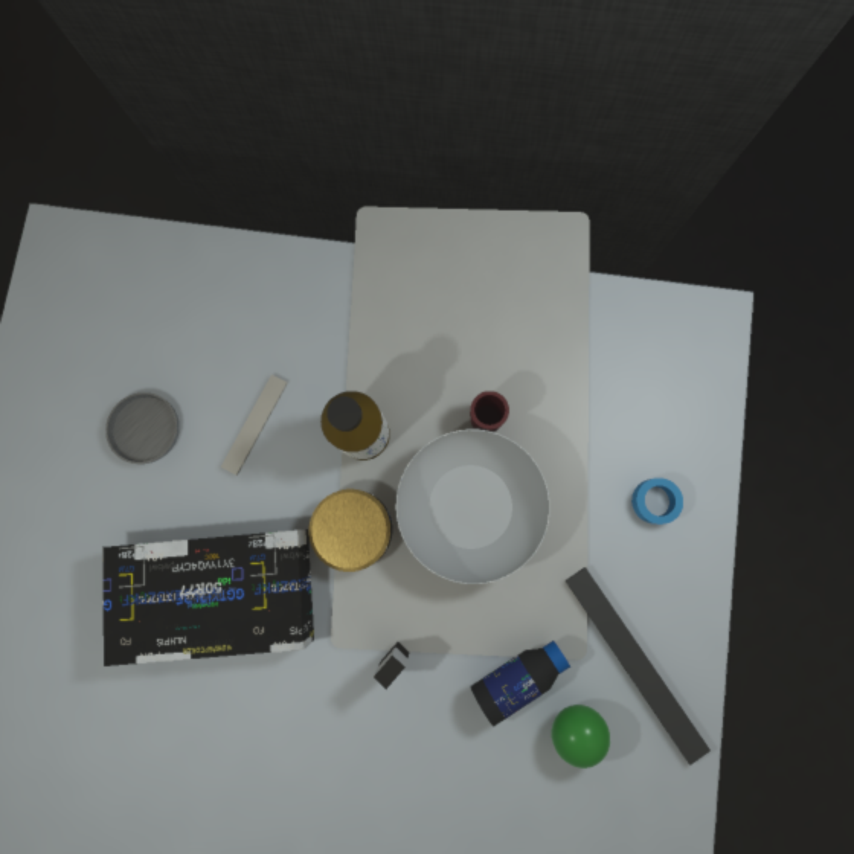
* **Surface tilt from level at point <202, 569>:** 0 degrees
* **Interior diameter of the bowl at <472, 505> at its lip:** 15 cm
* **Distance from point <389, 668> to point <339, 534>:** 14 cm
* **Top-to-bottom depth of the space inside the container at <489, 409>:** 5 cm
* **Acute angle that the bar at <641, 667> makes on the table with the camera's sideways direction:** 57 degrees
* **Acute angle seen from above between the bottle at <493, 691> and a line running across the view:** 32 degrees
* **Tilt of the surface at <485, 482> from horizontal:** 0 degrees
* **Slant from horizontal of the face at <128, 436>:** 0 degrees
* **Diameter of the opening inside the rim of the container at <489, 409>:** 3 cm
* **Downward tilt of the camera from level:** 81 degrees
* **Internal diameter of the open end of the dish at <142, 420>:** 8 cm
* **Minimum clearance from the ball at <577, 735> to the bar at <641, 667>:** 5 cm
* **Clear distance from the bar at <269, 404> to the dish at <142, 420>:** 6 cm
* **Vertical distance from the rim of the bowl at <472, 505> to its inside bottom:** 5 cm
